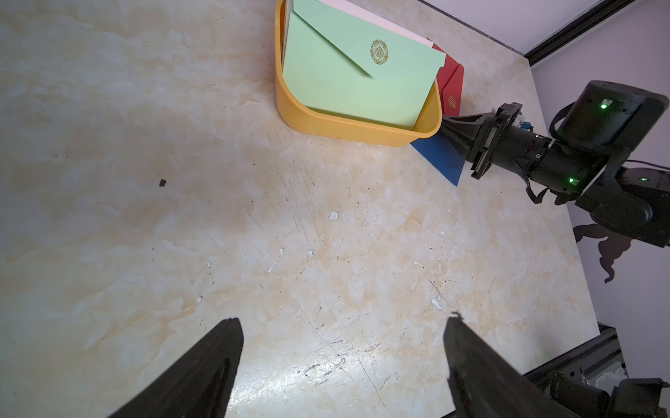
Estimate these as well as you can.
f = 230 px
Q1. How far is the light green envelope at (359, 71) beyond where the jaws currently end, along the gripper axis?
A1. ~27.8 centimetres

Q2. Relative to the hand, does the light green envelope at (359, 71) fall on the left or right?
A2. Right

